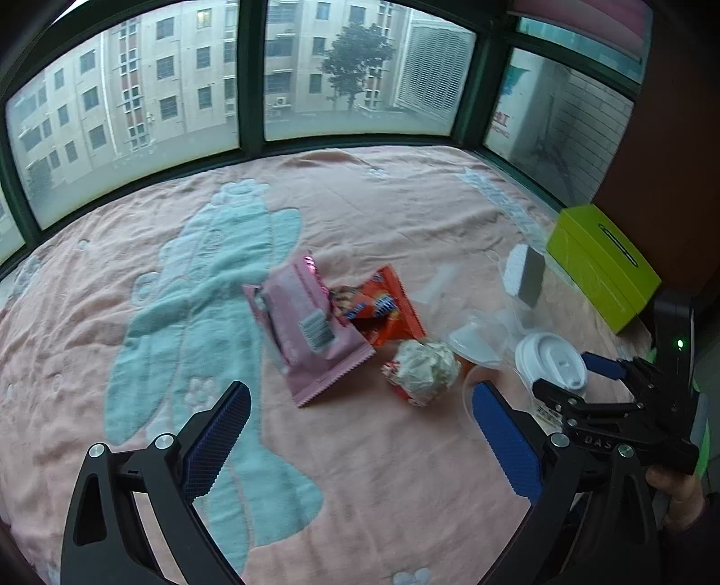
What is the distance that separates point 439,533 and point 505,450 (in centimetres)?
14.5

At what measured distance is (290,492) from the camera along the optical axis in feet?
0.552

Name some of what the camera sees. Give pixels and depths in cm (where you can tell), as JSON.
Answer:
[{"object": "crumpled paper ball", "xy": [423, 368], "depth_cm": 18.9}, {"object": "pink blanket", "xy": [360, 216], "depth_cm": 38.8}, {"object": "orange snack wrapper", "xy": [383, 310], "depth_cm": 22.5}, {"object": "window", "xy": [134, 90]}, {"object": "pink snack wrapper", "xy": [306, 333], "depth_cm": 22.2}]

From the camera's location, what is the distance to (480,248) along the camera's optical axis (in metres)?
0.377

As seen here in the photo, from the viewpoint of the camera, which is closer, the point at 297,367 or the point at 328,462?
the point at 328,462

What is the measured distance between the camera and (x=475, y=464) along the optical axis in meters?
0.192

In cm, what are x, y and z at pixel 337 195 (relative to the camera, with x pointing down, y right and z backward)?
(-17.7, -3.5, -42.0)

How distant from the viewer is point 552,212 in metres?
0.529

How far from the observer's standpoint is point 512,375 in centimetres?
24.9

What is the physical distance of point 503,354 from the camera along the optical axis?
0.265 meters

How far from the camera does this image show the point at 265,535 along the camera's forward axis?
143 mm

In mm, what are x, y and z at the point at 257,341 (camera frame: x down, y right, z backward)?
(33, -95, -246)

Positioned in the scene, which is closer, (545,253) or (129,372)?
(129,372)

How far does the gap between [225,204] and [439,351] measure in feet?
1.242

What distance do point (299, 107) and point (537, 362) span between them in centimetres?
63.5

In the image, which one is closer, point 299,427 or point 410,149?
point 299,427

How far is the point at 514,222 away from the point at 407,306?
0.368 metres

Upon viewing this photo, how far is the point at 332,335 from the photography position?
0.219m
